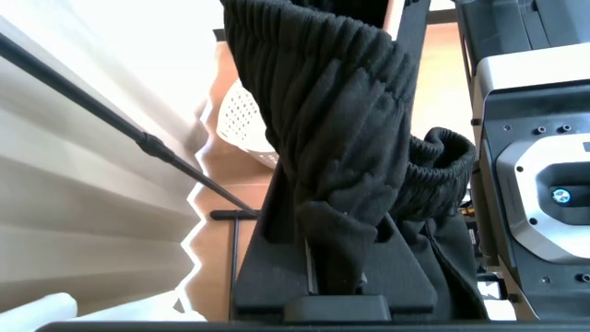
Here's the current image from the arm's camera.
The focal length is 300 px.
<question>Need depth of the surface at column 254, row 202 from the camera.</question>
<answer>1.31 metres.</answer>
